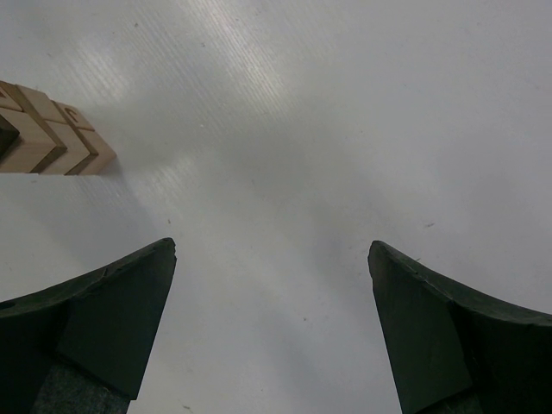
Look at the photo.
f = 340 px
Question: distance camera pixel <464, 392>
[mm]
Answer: 72 millimeters

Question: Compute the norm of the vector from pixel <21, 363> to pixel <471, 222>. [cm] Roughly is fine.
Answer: 35 centimeters

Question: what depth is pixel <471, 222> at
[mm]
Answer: 324 millimeters

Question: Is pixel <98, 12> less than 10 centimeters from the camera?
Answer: no

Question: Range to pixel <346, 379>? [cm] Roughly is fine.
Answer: 34 centimeters

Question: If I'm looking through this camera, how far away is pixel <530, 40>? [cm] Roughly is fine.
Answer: 31 centimeters

